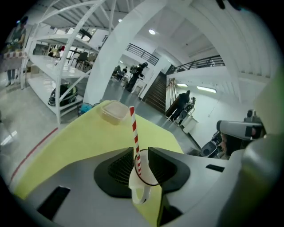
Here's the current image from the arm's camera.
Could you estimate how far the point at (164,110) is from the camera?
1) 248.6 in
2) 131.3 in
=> 2
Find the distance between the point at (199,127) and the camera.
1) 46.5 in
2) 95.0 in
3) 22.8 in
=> 2
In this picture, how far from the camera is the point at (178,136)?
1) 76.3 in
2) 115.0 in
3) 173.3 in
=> 1
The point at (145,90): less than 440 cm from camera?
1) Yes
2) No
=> 1
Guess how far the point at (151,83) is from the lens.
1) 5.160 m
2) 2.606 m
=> 2
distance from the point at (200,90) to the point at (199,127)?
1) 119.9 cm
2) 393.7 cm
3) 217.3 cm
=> 3
